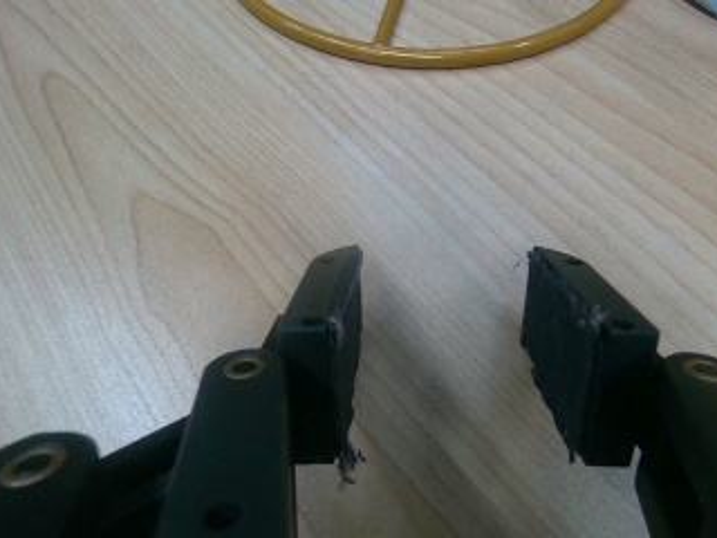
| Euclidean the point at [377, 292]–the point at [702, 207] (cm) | 8.9 |
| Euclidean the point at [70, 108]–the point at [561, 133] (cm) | 14.4 |
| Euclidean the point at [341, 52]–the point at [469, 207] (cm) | 6.6 |
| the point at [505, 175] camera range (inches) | 5.1 |
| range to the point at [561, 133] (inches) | 5.3 |
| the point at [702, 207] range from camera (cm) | 12.1 |
